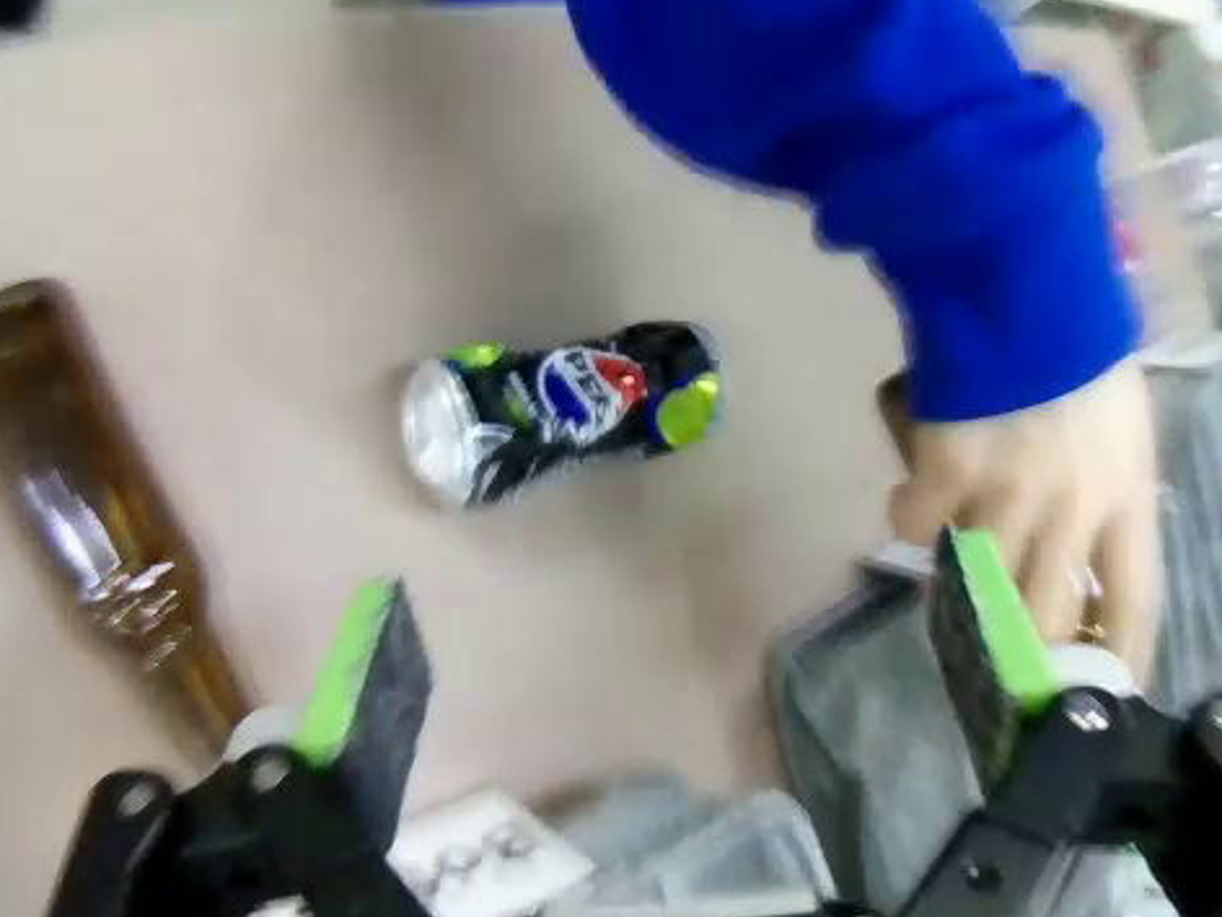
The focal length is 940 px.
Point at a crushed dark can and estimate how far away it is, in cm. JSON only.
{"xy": [495, 415], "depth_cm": 33.8}
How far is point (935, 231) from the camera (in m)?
0.279
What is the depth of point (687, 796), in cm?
34.3
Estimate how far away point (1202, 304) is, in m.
0.870
